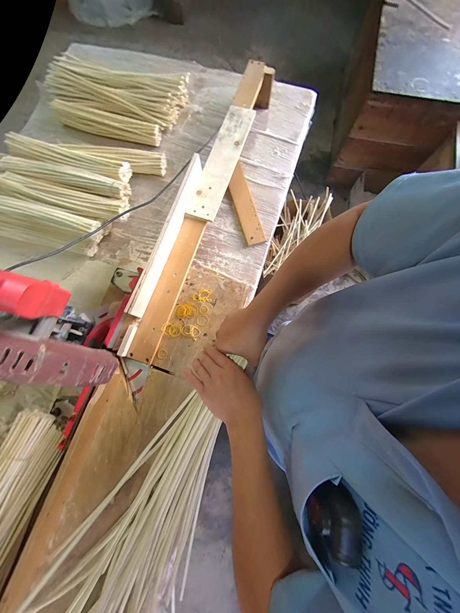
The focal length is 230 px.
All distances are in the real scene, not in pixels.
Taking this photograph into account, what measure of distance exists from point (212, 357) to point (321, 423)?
0.689 ft

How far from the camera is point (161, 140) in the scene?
0.803 m

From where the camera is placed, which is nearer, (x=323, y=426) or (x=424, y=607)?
(x=424, y=607)

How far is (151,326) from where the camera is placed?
541 millimetres

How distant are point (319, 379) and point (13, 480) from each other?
0.661 meters

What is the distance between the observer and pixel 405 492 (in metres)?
0.167

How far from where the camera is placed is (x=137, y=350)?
20.88 inches

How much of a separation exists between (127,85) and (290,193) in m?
0.724

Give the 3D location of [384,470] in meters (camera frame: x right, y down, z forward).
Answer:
(0.123, 0.131, 0.183)

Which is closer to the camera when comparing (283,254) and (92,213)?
(92,213)

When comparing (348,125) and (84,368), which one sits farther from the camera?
(348,125)

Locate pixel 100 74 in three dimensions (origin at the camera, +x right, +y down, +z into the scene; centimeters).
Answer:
(-44.6, -79.9, 78.8)

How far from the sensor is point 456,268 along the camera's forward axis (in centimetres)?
18.8

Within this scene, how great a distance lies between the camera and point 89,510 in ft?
1.575

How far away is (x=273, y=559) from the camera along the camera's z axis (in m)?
0.270

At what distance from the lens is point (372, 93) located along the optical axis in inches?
41.42

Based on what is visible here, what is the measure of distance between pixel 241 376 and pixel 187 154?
78.1cm

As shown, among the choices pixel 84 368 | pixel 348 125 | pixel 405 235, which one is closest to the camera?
pixel 405 235

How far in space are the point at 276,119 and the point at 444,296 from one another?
0.900m

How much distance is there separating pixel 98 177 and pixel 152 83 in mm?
385

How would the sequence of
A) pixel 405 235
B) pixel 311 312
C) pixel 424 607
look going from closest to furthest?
pixel 424 607 < pixel 405 235 < pixel 311 312

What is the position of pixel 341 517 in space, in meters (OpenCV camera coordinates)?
(0.097, 0.182, 0.198)

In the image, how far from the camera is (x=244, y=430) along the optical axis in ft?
1.169
